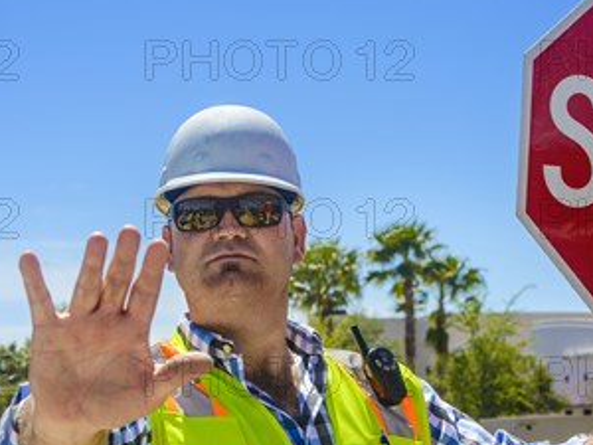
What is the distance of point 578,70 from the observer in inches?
102

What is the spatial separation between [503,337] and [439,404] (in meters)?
33.9

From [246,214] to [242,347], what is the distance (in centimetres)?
29

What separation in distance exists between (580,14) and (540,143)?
0.92ft

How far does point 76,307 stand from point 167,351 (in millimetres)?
625

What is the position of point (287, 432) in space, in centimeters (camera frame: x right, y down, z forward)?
(-2, 44, 270)

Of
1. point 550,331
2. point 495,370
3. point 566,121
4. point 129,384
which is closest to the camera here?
point 129,384

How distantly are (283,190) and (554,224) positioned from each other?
69 centimetres

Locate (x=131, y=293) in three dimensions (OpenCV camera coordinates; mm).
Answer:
(-279, 121, 2206)

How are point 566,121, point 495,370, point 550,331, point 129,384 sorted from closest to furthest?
1. point 129,384
2. point 566,121
3. point 495,370
4. point 550,331

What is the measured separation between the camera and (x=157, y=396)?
7.31ft

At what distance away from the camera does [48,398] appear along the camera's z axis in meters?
2.19

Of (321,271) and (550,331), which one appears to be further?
(550,331)

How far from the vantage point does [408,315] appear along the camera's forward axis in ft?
127

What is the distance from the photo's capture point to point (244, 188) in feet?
9.54

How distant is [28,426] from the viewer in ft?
7.73

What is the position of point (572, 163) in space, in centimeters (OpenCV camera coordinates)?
(55, -12, 256)

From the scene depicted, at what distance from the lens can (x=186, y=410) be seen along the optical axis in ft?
8.41

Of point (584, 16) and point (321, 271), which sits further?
point (321, 271)

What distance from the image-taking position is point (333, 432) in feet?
8.89

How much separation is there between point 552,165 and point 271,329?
75 centimetres

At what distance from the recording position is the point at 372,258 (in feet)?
127

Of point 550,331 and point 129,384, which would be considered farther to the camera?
point 550,331
